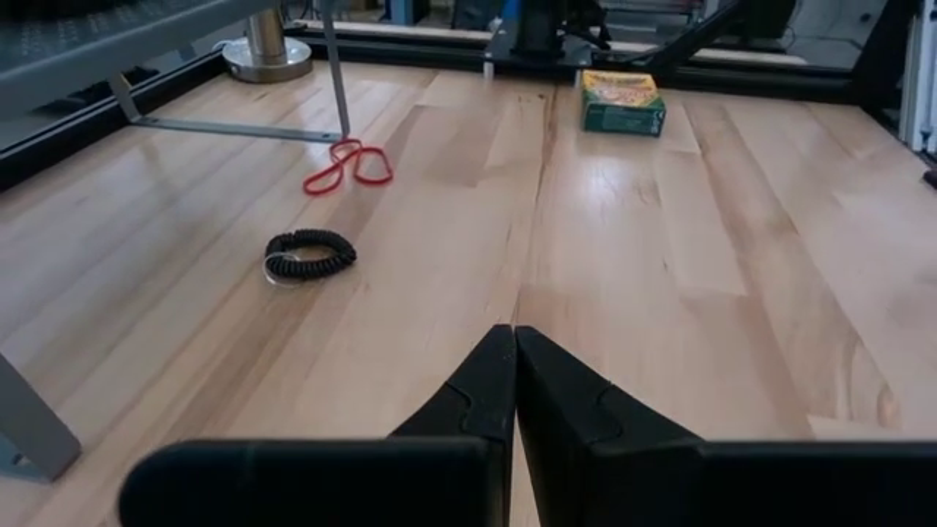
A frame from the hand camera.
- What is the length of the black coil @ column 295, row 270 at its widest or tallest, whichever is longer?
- I'd guess 54 mm.
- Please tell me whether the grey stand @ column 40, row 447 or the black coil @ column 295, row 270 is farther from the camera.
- the black coil
